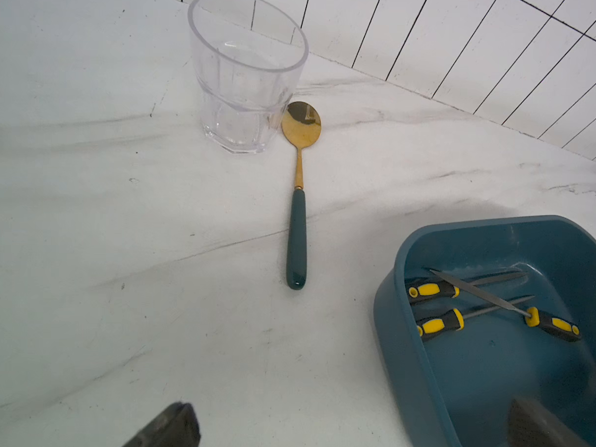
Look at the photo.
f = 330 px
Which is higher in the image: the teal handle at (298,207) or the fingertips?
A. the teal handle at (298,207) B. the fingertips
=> A
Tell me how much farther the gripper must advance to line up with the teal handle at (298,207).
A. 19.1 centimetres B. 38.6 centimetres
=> A
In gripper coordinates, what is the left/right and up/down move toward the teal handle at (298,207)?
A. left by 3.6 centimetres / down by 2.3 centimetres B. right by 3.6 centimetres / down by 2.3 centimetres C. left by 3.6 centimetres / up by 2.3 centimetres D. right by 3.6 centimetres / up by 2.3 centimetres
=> A
